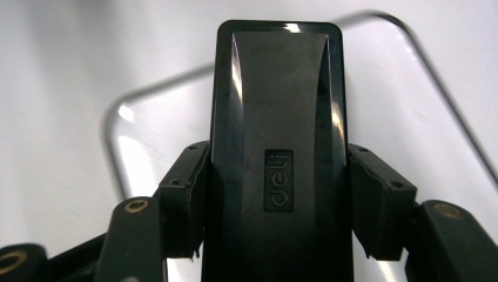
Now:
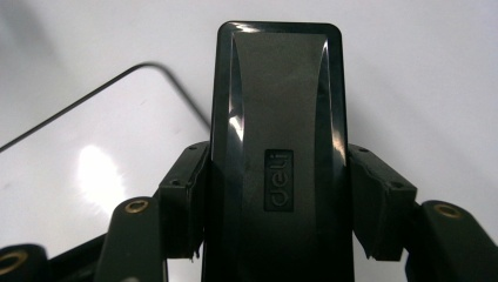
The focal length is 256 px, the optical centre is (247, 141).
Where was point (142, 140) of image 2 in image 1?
[370, 115]
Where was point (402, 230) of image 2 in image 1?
on the gripper
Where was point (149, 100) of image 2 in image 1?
[382, 65]
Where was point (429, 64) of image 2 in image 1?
out of view
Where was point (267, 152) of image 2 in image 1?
moved
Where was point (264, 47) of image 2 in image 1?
moved
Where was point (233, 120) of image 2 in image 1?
moved
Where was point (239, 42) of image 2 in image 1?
moved
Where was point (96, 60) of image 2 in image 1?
out of view
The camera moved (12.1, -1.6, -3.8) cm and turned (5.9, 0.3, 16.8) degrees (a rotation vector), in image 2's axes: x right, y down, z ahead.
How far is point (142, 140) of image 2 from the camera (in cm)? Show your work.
In image 1: (370, 115)
Lens distortion: small
Without the rotation = (370, 115) rotated by (-5.9, -0.3, -16.8) degrees = (358, 107)
Disparity in x = 358 - 142 = 216 px
Pixels from centre = 358 - 247 = 111 px
Depth = (focal length × move right - pixels from centre × move ahead) / disparity = (256 × 12.1 - 111 × (-3.8)) / 216 = (3097.6 - (-421.8)) / 216 = 3519.4 / 216 = 16.3 cm
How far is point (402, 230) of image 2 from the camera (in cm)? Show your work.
In image 1: it moves with the camera, so can't triangulate
Estimated depth ≈ 6.4 cm
